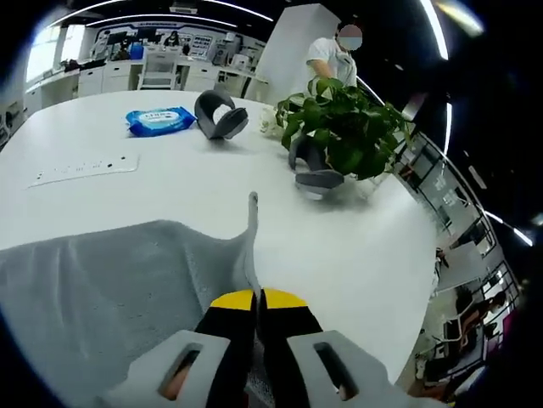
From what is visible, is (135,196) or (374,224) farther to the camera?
(374,224)

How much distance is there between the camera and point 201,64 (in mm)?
1758

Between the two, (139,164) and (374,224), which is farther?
(374,224)

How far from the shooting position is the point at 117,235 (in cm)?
17.2

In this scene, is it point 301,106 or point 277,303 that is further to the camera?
point 301,106

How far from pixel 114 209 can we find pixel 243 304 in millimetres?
236

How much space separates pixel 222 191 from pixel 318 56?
1.192m

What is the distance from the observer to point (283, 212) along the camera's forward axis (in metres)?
0.331

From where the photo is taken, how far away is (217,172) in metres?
0.334

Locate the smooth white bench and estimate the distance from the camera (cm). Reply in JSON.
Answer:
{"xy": [170, 183], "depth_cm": 27.0}

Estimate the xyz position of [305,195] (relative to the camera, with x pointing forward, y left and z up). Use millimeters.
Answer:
(403, -93, 27)

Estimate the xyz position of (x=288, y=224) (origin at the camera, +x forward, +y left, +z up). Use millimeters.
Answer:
(314, -42, -31)

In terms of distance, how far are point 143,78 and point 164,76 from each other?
0.278 metres

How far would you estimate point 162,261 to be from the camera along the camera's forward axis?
18.3 cm

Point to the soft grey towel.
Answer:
(103, 289)

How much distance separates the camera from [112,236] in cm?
16.7

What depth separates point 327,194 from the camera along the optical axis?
0.449 m

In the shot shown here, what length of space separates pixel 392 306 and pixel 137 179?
0.547 metres

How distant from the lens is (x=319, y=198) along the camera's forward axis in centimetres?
41.8
